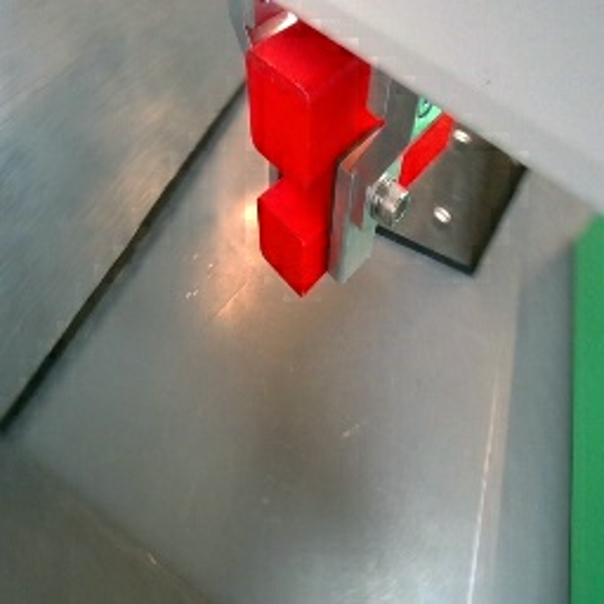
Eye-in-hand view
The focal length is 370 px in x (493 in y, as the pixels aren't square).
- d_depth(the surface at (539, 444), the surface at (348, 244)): 8.9 centimetres
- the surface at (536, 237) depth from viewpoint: 27.7 centimetres
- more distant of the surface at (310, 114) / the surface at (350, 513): the surface at (350, 513)
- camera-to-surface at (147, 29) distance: 27.9 centimetres
